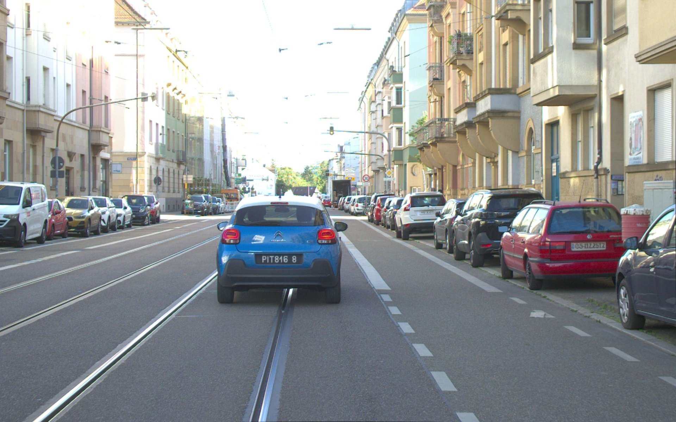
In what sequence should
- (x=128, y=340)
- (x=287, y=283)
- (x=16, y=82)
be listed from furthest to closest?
(x=16, y=82) > (x=287, y=283) > (x=128, y=340)

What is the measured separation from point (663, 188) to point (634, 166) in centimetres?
586

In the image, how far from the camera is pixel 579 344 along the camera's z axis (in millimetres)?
12657

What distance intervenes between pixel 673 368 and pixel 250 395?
423 centimetres

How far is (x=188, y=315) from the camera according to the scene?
49.5ft

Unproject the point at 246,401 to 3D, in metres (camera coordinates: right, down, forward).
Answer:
(-0.66, 1.43, 8.93)

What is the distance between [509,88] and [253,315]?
105 feet

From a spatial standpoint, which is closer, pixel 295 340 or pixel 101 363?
pixel 101 363

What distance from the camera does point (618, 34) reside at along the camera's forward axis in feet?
98.5

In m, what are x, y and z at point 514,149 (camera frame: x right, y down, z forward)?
(6.71, -2.12, 45.23)

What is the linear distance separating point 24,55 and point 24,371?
141ft

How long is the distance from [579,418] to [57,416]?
12.0 feet

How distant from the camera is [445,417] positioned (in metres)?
8.32

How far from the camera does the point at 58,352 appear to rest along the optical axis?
11.5 metres

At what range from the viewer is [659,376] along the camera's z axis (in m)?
10.5

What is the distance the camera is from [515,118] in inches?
1680

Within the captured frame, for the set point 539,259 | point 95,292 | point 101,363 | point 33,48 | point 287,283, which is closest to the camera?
point 101,363

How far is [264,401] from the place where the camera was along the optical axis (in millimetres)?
9054

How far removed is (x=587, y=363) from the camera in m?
11.3

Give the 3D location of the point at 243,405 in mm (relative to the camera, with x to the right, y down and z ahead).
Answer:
(-672, 1433, 8741)

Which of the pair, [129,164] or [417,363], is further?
[129,164]

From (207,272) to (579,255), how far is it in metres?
7.54

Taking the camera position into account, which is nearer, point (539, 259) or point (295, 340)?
point (295, 340)
